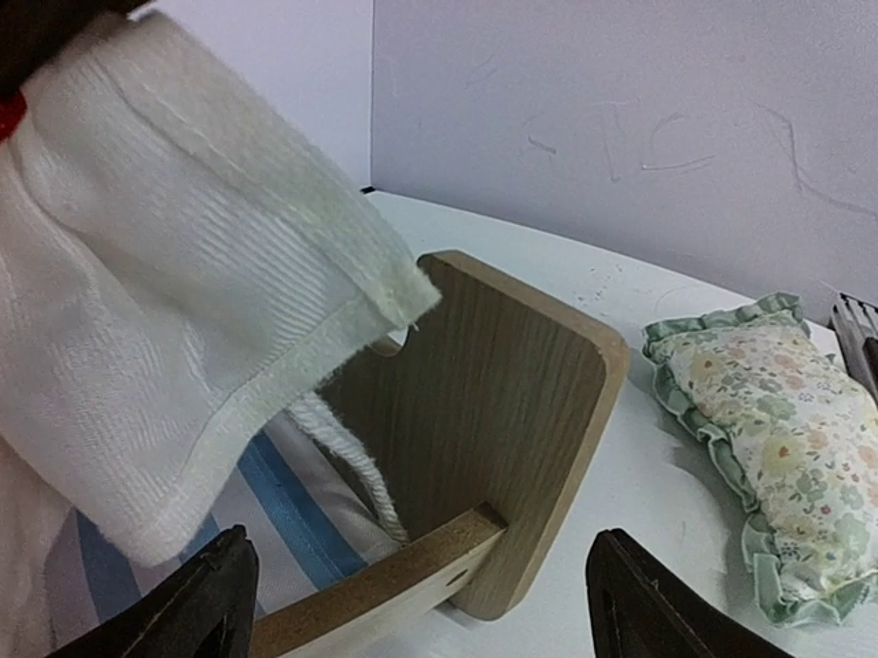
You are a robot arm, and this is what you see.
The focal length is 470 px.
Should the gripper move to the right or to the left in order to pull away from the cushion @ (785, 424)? left
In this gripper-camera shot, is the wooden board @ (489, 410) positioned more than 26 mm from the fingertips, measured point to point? yes
